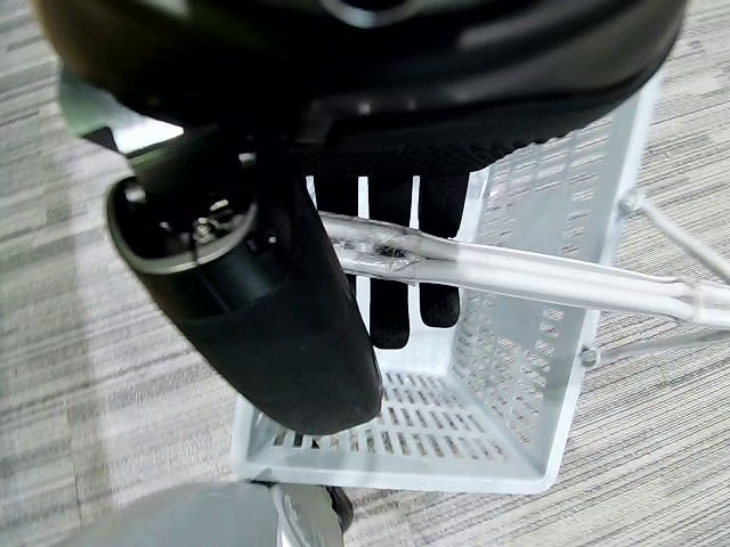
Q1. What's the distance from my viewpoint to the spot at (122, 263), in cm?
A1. 67.4 cm.

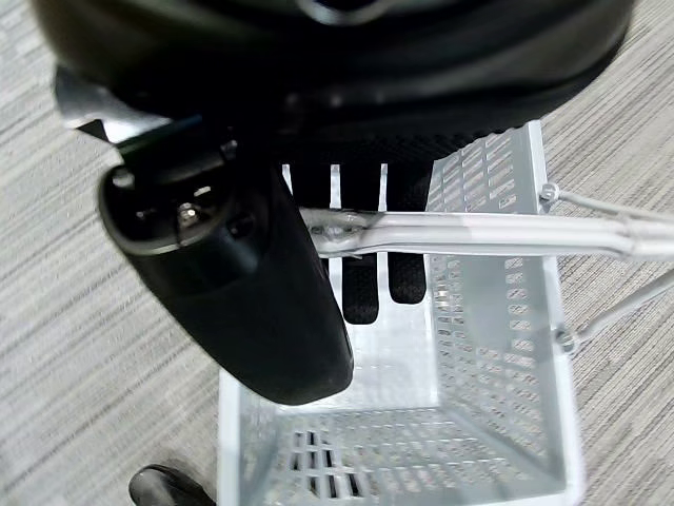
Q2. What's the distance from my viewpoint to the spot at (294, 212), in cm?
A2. 6.4 cm.

